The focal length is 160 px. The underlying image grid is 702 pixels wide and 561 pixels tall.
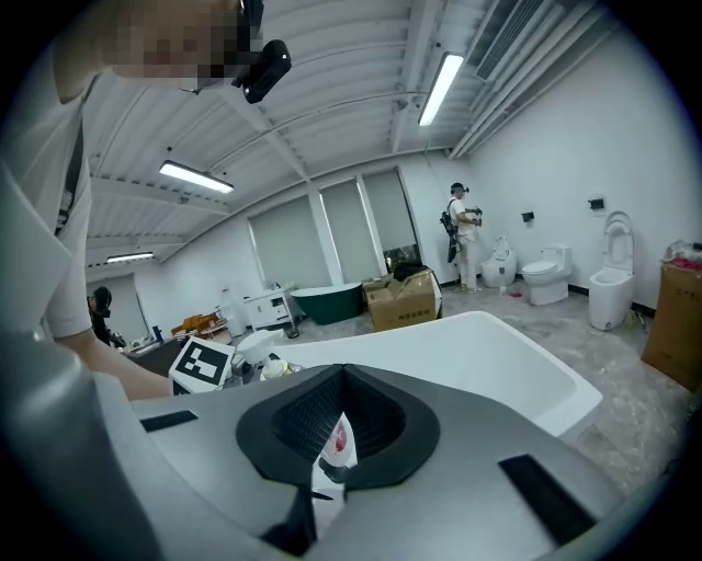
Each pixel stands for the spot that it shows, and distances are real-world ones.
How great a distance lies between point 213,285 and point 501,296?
5.685 meters

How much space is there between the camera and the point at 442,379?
799 mm

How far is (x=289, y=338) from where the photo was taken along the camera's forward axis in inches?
101.84

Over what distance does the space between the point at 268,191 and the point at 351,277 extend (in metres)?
2.358

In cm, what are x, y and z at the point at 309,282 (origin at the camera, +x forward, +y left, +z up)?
(331.6, 83.4, -1.2)

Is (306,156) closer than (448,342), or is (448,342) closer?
(448,342)

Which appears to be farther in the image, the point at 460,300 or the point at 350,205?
the point at 350,205

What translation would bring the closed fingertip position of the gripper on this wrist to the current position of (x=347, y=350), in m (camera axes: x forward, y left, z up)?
(0.830, 0.015, -0.351)

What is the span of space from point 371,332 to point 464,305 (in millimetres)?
1372

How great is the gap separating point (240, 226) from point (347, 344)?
141.12 inches

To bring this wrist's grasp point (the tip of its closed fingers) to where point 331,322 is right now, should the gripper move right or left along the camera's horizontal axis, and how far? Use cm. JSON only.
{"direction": "left", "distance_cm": 31.8}

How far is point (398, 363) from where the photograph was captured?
877 millimetres

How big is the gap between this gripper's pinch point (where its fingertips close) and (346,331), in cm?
238.5

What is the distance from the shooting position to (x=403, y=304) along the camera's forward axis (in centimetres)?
175.9

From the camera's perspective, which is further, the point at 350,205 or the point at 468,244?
the point at 350,205

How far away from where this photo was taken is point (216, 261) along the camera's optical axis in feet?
10.733

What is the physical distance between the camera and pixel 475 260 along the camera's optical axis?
226.8 cm

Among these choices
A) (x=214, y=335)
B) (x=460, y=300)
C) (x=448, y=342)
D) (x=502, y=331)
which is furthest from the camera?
(x=214, y=335)

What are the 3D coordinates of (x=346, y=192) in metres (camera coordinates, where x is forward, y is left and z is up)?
(3.003, 0.095, 1.739)

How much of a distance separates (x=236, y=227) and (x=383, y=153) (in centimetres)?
332.5

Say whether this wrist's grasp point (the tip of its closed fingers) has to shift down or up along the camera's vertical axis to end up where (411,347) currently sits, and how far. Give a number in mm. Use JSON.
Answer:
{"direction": "down", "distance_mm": 319}

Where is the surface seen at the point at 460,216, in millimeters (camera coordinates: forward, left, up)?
(2088, -1596, 956)

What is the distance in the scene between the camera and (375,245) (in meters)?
3.092

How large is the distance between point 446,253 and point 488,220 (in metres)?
1.108

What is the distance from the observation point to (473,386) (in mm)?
681

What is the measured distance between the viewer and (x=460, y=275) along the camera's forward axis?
8.668ft

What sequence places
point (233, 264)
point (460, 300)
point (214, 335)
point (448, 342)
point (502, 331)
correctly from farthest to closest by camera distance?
point (233, 264)
point (214, 335)
point (460, 300)
point (448, 342)
point (502, 331)
